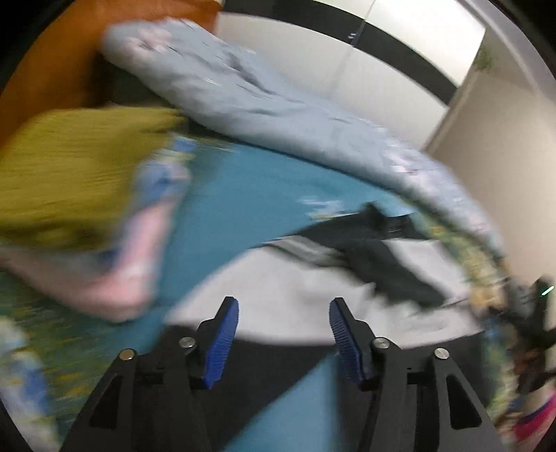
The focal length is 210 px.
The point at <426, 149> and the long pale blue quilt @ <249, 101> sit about 367.8 cm from each other.
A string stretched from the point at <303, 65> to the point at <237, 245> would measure 159.5 cm.
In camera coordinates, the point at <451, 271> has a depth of 36.0 cm.
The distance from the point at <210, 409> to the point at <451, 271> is 50.5 cm.
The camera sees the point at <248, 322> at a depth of 20.6 cm.
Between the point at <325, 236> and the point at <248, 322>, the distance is 18.5 cm.
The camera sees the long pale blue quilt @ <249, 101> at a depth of 48.2 cm.
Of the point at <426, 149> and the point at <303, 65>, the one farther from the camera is the point at <426, 149>.
